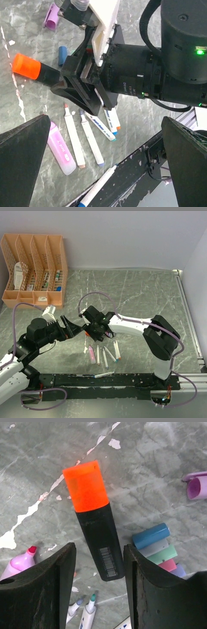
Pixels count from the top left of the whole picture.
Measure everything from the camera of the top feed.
Depth-wise, along the approach, the uncapped pink highlighter at (61,149) lies in front of the fingers by 1.9 in.
Depth-wise, along the approach, the orange cap at (26,66) lies in front of the fingers by 4.6 in.
Taken left-right from the claw, the uncapped pink highlighter at (61,149) is located 2.9 in left.
Horizontally, the orange cap at (26,66) is offset from the gripper to the left.
